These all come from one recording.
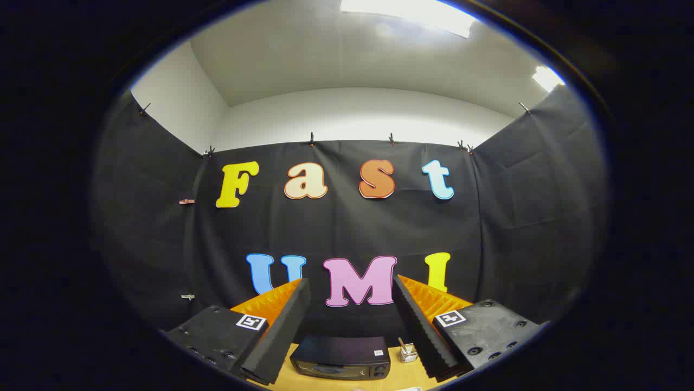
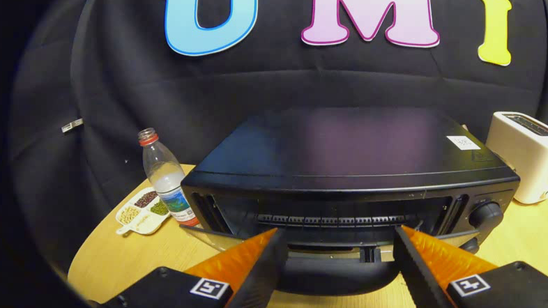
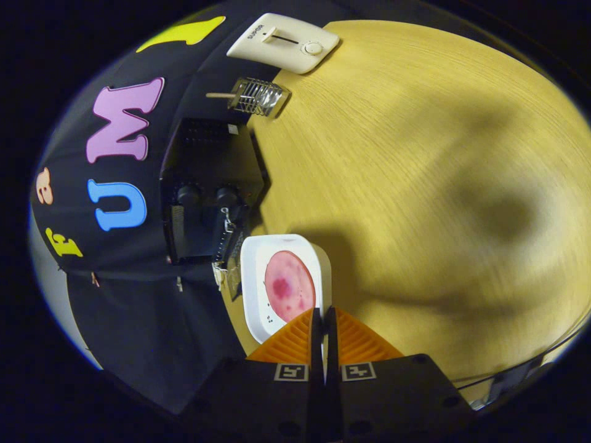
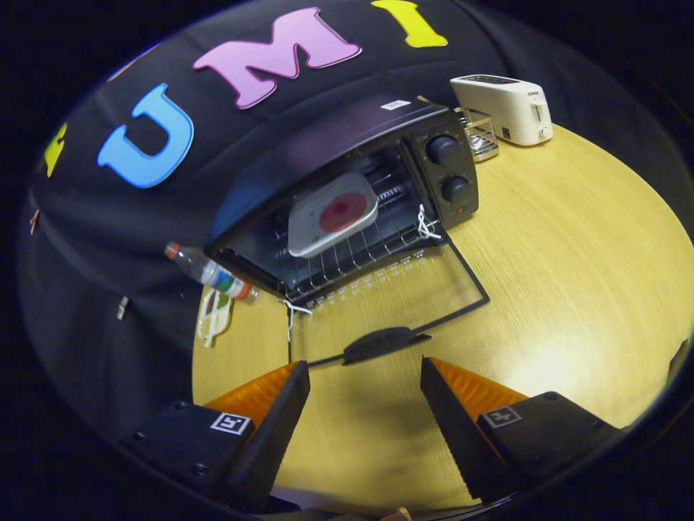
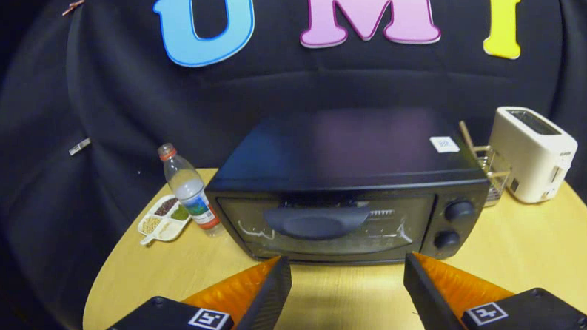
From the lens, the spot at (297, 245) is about 304 millimetres away.
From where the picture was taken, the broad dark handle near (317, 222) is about 241 millimetres away.
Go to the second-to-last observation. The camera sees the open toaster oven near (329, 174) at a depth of 208 millimetres.
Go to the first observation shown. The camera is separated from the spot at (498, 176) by 863 millimetres.
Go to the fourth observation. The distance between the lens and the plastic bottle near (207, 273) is 353 millimetres.
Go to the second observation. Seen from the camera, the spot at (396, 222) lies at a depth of 268 millimetres.
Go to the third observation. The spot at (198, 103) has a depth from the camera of 481 millimetres.
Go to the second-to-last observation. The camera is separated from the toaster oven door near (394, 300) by 301 millimetres.
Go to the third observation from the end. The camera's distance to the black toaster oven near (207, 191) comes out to 303 millimetres.
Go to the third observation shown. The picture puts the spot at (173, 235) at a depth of 363 millimetres.
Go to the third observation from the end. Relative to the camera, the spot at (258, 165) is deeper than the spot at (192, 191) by 78 millimetres.
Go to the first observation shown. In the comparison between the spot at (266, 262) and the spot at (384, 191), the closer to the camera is the spot at (266, 262).
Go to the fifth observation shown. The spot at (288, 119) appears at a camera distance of 413 millimetres.
